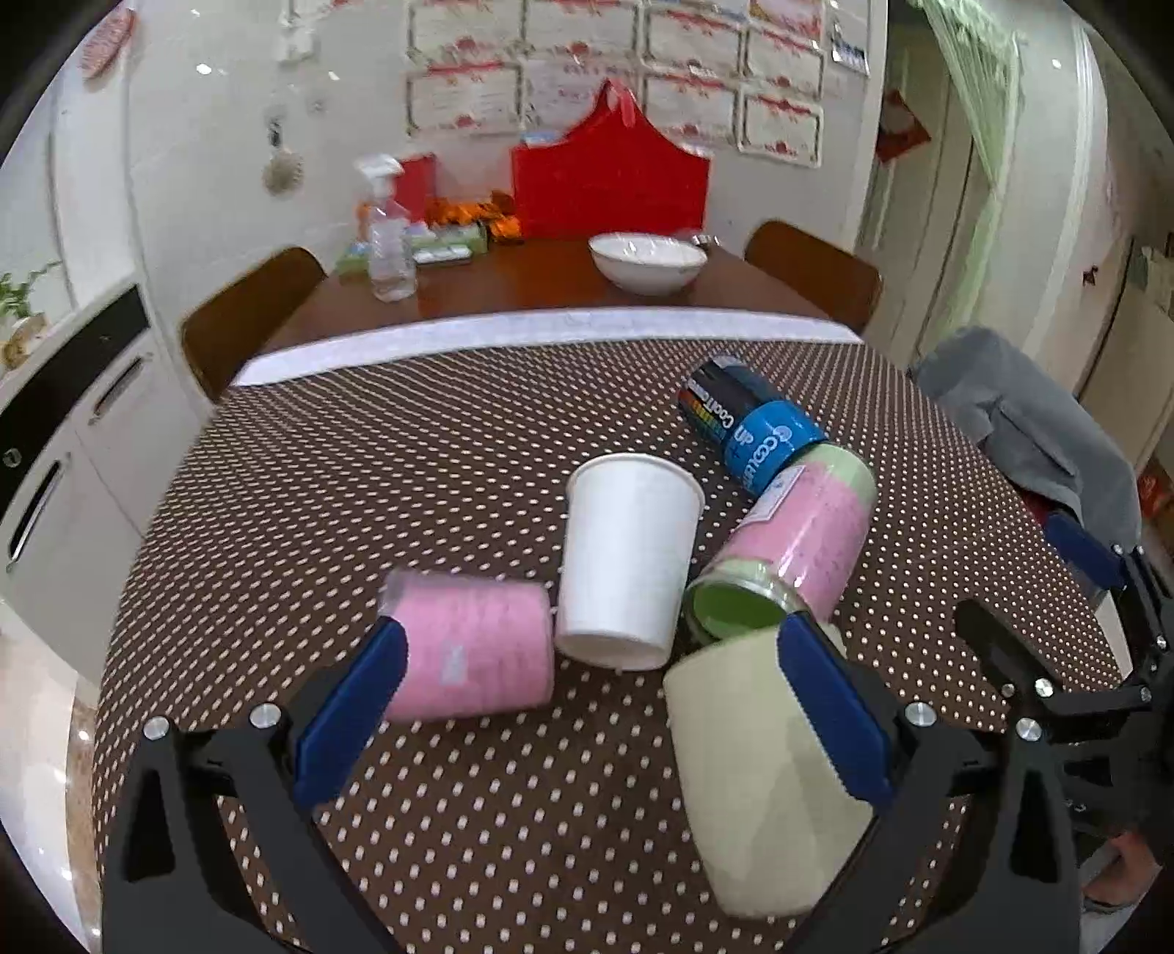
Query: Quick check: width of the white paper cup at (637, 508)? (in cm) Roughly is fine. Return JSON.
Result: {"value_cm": 6}
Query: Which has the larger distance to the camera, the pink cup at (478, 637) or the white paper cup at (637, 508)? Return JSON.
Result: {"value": "white paper cup"}
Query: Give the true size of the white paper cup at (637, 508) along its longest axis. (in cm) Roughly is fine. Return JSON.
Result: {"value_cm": 10}
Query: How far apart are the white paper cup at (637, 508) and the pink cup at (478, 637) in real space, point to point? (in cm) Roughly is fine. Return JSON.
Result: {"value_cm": 9}
